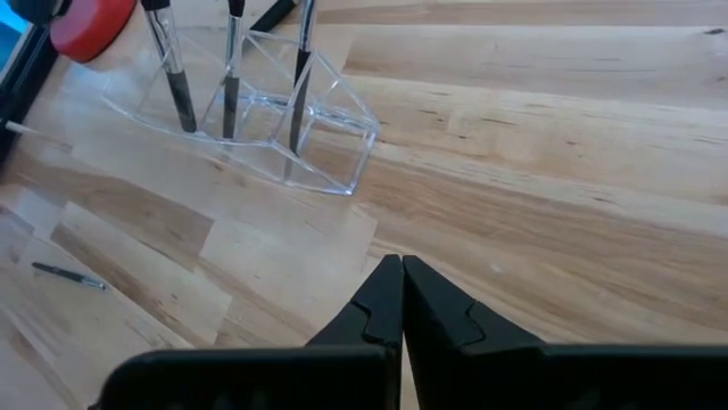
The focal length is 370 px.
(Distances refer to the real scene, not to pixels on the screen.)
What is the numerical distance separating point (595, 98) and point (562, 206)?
0.06 m

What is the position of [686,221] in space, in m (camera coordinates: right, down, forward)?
(0.139, 0.007, 0.160)

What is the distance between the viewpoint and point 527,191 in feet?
0.63

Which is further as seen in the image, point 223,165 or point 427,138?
point 223,165

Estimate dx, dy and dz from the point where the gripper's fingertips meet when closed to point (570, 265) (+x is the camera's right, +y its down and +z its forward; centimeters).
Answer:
(8.5, 1.1, 6.6)

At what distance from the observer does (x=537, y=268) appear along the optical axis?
18.1cm

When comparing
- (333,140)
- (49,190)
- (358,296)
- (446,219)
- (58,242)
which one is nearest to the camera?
(358,296)

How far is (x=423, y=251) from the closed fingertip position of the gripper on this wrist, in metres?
0.10

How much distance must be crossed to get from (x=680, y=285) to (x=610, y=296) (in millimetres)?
27

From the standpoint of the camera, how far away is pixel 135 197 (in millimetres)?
344

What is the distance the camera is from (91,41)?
17.88 inches

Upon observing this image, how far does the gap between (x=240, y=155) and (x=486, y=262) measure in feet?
0.68

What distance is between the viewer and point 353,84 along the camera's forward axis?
10.53 inches

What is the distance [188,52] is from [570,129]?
14.41 inches

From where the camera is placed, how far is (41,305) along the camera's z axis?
359 mm

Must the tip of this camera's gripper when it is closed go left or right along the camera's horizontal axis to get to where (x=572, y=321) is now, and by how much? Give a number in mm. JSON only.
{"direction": "right", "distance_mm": 82}

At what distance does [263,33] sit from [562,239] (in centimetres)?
29.2

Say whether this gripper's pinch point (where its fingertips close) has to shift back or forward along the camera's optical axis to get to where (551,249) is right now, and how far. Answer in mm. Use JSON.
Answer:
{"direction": "forward", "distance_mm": 71}

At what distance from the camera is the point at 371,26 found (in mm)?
276

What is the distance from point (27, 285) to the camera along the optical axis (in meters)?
0.38

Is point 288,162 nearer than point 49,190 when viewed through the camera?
Yes

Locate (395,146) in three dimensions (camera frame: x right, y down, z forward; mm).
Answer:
(16, -37, 237)

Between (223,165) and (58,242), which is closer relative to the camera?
(223,165)

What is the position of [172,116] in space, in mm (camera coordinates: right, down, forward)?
(-192, -85, 356)

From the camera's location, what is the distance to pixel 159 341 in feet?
0.91

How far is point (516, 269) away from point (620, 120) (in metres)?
0.09

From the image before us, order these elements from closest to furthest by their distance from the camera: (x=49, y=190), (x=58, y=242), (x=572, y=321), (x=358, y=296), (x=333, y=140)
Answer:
1. (x=358, y=296)
2. (x=572, y=321)
3. (x=333, y=140)
4. (x=58, y=242)
5. (x=49, y=190)
